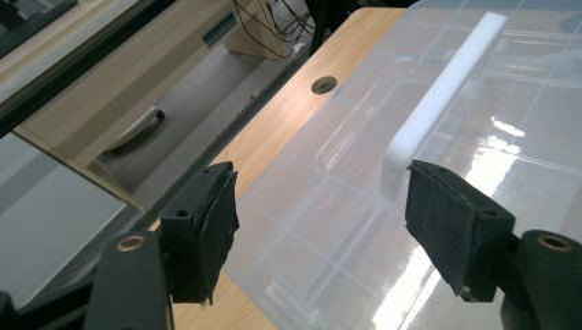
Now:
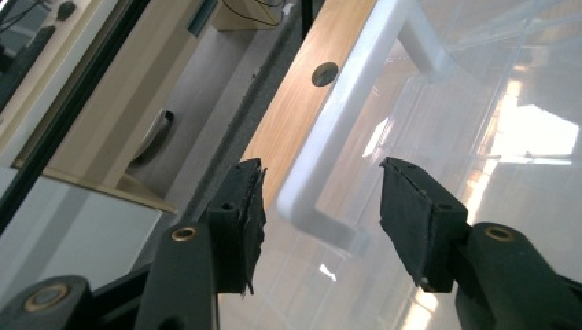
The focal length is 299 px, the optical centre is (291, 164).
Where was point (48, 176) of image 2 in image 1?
[20, 136]
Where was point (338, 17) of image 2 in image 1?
[345, 44]
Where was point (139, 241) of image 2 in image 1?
[93, 228]
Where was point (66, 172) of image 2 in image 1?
[40, 137]
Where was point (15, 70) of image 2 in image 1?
[24, 29]
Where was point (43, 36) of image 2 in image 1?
[63, 7]
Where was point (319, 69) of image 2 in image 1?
[319, 81]
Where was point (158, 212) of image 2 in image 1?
[122, 204]
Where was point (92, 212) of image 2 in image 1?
[54, 185]
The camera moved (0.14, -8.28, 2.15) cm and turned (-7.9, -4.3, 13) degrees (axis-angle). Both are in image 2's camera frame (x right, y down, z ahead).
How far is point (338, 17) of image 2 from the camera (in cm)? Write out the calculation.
In image 1: (345, 44)
Lens distortion: small
Corrected for the turn = (345, 44) rotated by (7.9, 4.3, -13) degrees = (337, -22)
Disparity in y = -22 - 17 = -39 px
Pixels from centre = -22 - 164 = -186 px
Depth = (focal length * move down - pixels from centre * move ahead) / disparity = (299 * (-8.28) - (-186) * 2.15) / (-39) = (-2475.72 - (-399.9)) / (-39) = -2075.82 / (-39) = 53.2 cm
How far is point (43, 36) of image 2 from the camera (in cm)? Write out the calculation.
In image 1: (63, 7)
Lens distortion: small
Corrected for the turn = (63, 7) rotated by (7.9, 4.3, -13) degrees = (48, 18)
Disparity in y = 18 - 36 = -18 px
Pixels from centre = 18 - 164 = -146 px
Depth = (focal length * move down - pixels from centre * move ahead) / disparity = (299 * (-8.28) - (-146) * 2.15) / (-18) = (-2475.72 - (-313.9)) / (-18) = -2161.82 / (-18) = 120.1 cm
